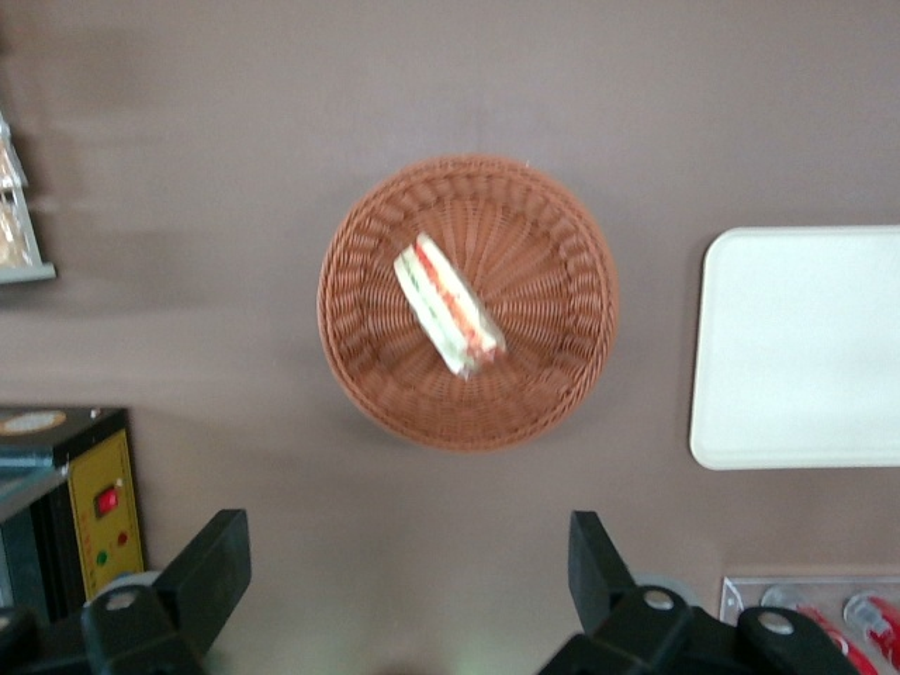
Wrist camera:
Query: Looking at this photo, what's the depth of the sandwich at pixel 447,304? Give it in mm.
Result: ~495 mm.
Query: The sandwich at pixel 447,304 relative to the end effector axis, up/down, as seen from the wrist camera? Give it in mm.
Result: Up 33 mm.
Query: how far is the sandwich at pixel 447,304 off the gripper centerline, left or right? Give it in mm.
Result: Right 9 mm.
